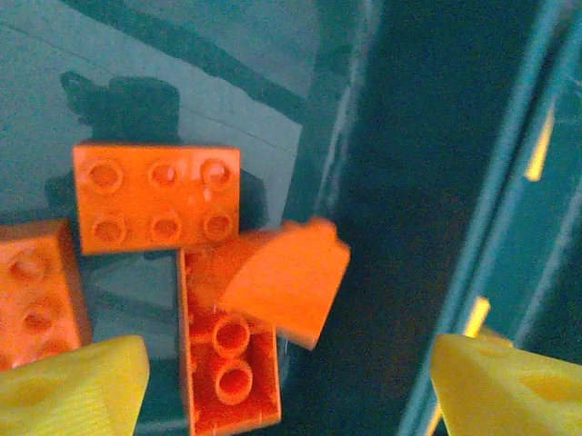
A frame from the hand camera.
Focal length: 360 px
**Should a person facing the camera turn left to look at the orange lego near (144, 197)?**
no

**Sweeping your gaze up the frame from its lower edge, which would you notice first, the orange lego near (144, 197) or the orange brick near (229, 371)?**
the orange brick

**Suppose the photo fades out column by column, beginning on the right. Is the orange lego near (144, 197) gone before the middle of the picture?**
no

